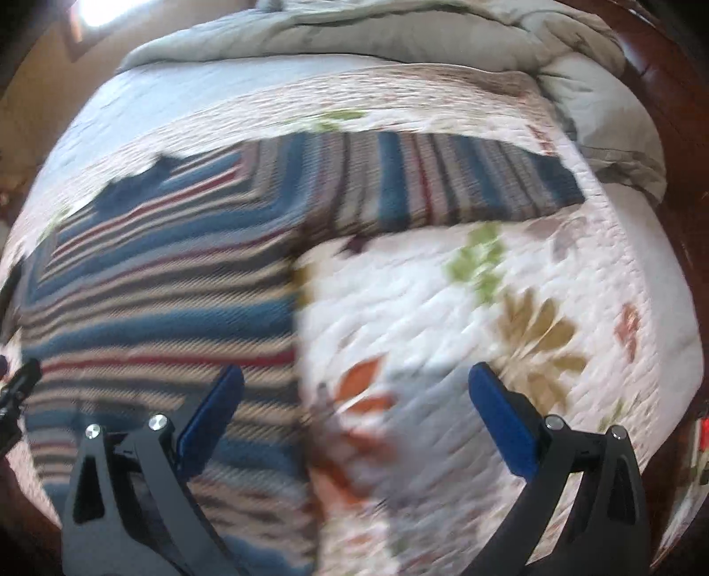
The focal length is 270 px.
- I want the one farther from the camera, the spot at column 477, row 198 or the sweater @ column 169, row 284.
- I'd go with the spot at column 477, row 198.
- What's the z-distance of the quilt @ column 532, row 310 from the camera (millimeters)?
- 215 mm from the camera.
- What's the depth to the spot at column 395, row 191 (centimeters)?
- Close to 26.0 cm.
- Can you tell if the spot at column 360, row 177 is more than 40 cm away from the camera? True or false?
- False.
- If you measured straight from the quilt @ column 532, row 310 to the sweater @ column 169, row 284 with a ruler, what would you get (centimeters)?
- Around 33.9 cm, point to point.
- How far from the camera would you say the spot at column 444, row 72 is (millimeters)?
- 378 mm, roughly.
